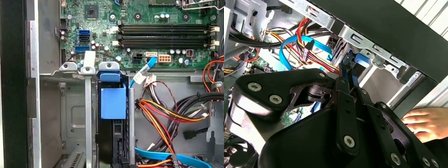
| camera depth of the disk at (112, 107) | 162 mm |
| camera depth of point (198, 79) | 306 mm |
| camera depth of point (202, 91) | 316 mm |
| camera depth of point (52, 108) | 270 mm |
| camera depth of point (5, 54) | 147 mm |
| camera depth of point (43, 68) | 239 mm |
